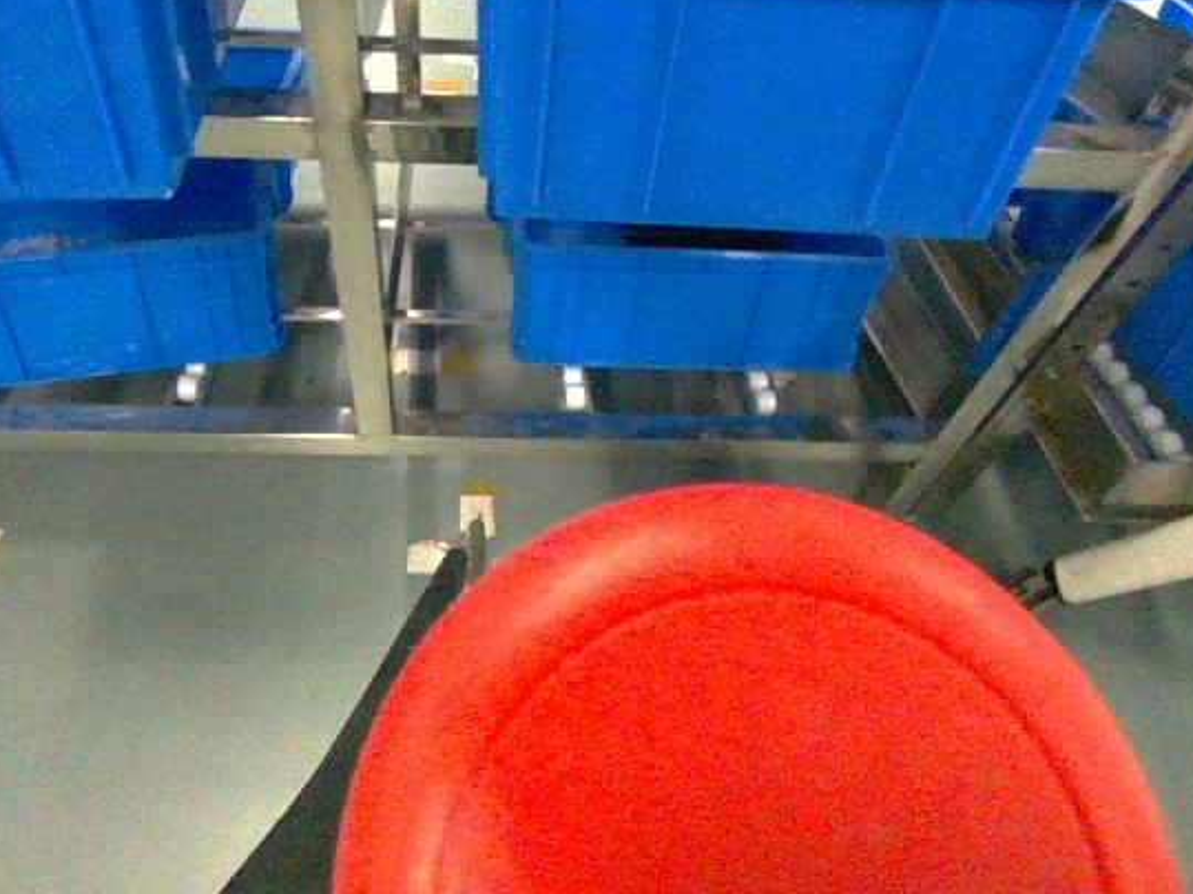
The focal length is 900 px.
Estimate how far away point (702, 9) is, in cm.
46.1
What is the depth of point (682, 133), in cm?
51.0
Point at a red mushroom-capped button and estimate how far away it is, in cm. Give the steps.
Position in the image: (755, 720)
Edge pixels: (392, 688), (1094, 688)
Size in the image = 1094 - 392 = 702 px
True size ≈ 7.2 cm
Distance = focal length × true size / size in the image = 900 × 7.2 / 702 = 9.2 cm
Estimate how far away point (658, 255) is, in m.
0.975
